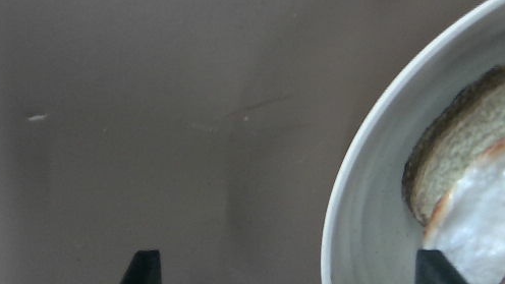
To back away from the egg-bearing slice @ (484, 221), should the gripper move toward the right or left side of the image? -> left
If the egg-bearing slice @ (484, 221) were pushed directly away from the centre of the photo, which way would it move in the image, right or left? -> right
